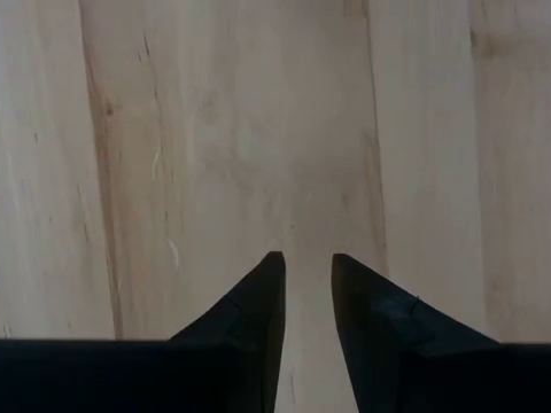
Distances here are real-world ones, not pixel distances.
The point at [350, 41] lies at a distance from the point at [36, 154] of about sixteen centimetres.
The scene depth at the point at [350, 41] is seventeen centimetres.
The point at [48, 257] appears at a camera distance of nineteen centimetres.
The camera's distance to the point at [36, 154] comes out to nineteen centimetres.
The point at [71, 45] sits eighteen centimetres from the camera.
